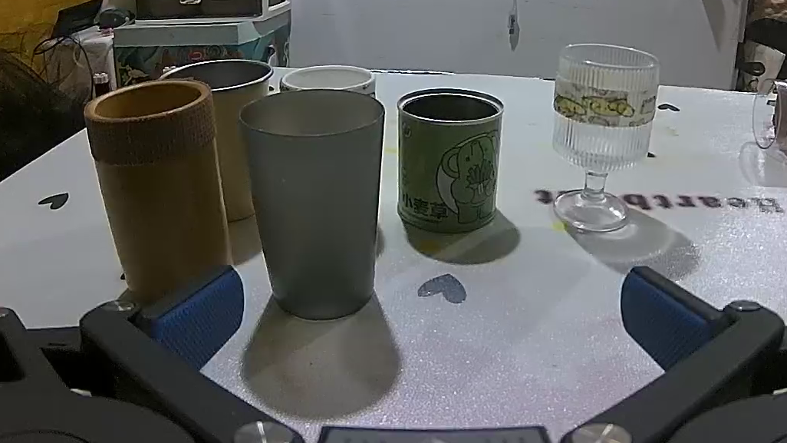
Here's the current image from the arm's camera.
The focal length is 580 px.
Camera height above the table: 20.6 cm
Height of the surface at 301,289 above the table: 2.2 cm
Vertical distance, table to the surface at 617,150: 6.2 cm
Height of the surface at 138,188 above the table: 8.3 cm
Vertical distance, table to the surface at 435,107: 6.9 cm
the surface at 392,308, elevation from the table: 0.0 cm
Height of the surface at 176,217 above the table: 6.4 cm
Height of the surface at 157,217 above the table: 6.6 cm
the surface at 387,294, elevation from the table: 0.0 cm
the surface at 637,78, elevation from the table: 11.1 cm
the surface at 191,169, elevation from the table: 8.8 cm
